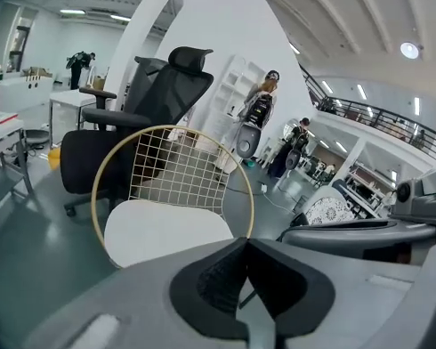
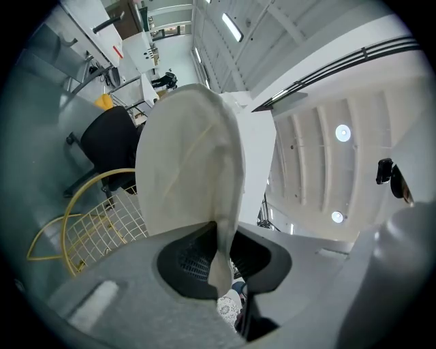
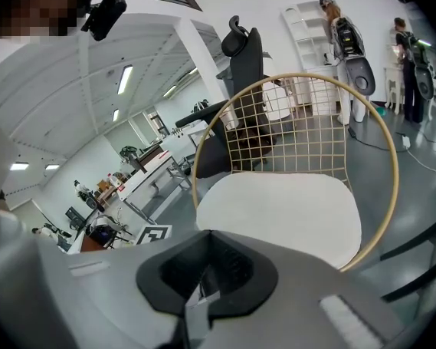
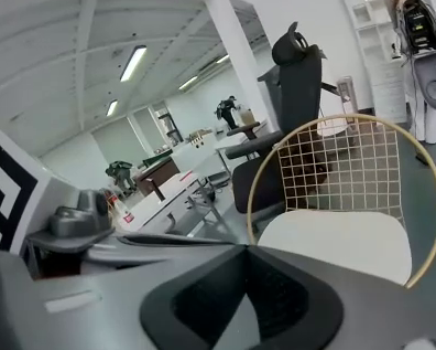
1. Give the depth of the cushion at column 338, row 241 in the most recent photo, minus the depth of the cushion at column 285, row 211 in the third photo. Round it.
11 cm
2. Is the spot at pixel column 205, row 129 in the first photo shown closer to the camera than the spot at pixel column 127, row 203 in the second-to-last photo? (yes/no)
no
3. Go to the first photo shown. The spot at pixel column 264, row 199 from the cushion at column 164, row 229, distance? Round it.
around 166 cm
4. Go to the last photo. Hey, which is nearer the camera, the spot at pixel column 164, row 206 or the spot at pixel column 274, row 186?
the spot at pixel column 274, row 186
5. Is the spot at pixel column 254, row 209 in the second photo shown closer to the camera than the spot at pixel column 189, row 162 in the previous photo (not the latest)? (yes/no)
no
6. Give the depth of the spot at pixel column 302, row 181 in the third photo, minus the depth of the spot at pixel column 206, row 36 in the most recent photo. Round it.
-278 cm
